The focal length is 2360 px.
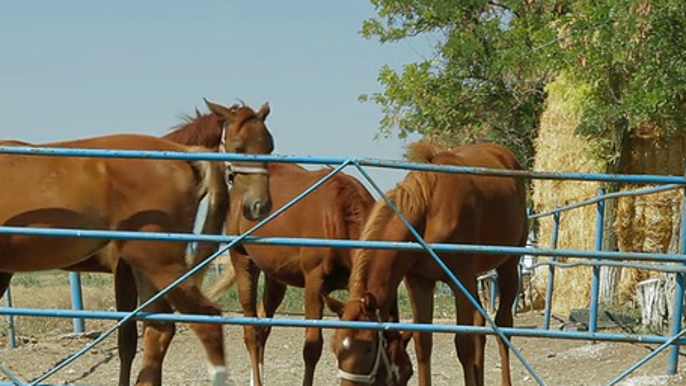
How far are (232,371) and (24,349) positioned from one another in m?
3.58

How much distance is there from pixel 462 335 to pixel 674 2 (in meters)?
11.0

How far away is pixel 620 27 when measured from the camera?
24.7 meters

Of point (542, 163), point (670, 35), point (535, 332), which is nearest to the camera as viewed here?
point (535, 332)

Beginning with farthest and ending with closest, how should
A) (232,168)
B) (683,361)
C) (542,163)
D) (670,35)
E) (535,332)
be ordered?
1. (542,163)
2. (670,35)
3. (683,361)
4. (232,168)
5. (535,332)

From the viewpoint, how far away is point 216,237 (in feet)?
39.3

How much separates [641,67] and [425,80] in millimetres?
22326

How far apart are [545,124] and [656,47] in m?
11.1

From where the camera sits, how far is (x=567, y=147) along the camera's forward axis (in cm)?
3530

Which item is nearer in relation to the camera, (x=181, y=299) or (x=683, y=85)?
(x=181, y=299)

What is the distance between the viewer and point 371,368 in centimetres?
1392

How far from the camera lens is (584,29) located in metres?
26.9

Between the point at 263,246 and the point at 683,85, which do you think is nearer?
the point at 263,246

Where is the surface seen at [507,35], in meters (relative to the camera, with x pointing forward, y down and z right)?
(46.56, -3.11, 3.24)

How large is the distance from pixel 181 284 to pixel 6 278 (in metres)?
3.21

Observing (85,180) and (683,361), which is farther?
(683,361)

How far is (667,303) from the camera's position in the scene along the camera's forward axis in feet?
81.3

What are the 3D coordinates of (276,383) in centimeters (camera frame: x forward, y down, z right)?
(1984, 160, -56)

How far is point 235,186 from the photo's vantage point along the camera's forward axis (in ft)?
47.7

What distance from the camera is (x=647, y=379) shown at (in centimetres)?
1865

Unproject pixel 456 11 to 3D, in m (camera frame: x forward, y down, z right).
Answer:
(48.97, -3.77, 2.35)

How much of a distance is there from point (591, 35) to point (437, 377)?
7361mm

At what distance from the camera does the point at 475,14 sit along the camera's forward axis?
49689 millimetres
